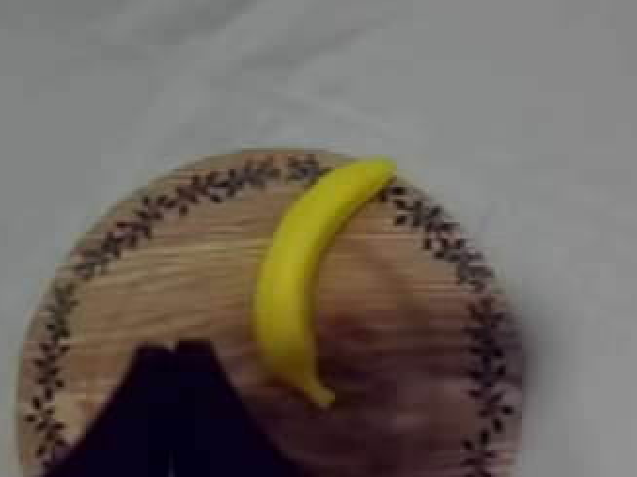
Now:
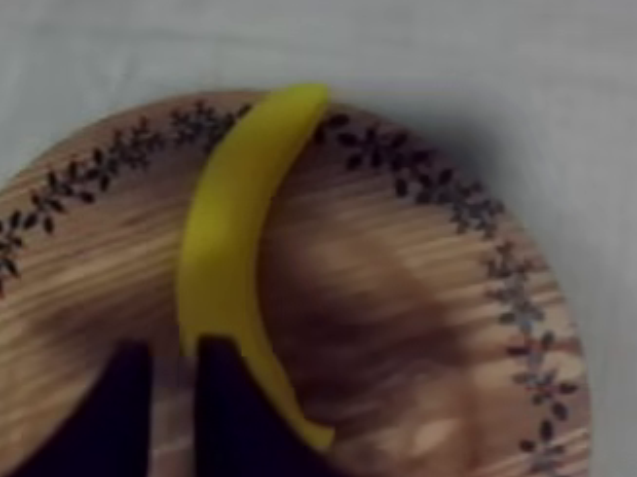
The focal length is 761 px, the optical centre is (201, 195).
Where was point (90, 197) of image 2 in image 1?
[218, 199]
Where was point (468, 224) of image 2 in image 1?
[465, 279]
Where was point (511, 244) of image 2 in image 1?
[492, 299]
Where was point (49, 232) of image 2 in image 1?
[182, 215]
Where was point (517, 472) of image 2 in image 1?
[455, 461]
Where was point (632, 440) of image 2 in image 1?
[548, 468]
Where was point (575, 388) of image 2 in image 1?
[512, 411]
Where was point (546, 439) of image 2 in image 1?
[482, 443]
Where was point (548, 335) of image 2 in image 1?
[502, 369]
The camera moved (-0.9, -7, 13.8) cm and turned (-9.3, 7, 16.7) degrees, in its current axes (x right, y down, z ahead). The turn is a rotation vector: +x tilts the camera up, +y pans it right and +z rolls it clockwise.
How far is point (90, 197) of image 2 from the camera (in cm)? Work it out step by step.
In image 1: (218, 199)
Lens distortion: small
Without the rotation = (218, 199) rotated by (9.3, -7, -16.7) degrees = (108, 84)
Shift in y = 84 - 197 = -113 px
Pixels from centre = 84 - 195 = -111 px
Depth = (focal length * move down - pixels from centre * move ahead) / shift = (761 * (-7) - (-111) * 13.8) / (-113) = (-5327 - (-1531.8)) / (-113) = -3795.2 / (-113) = 33.6 cm
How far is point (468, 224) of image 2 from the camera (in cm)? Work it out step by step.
In image 1: (465, 279)
Lens distortion: too large to triangulate
Estimated depth ≈ 29.4 cm
